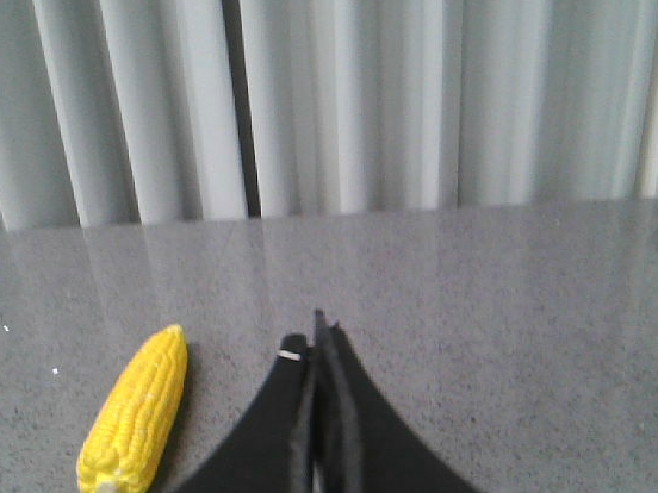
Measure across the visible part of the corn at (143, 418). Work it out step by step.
Real size ≈ 5.1 cm
Opposite edges: (104, 404), (173, 429)
Size in pixels = √((173 − 104)² + (429 − 404)²) = 73 px
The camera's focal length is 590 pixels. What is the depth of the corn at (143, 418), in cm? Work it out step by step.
Distance from the camera = focal length × real size ÷ size in pixels = 590 × 5.1 ÷ 73 = 41.2 cm
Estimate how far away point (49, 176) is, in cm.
83.7
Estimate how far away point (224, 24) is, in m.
0.749
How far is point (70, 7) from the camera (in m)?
0.741
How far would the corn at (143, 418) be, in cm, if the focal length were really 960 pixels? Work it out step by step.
Distance from the camera = focal length × real size ÷ size in pixels = 960 × 5.1 ÷ 73 = 67.1 cm
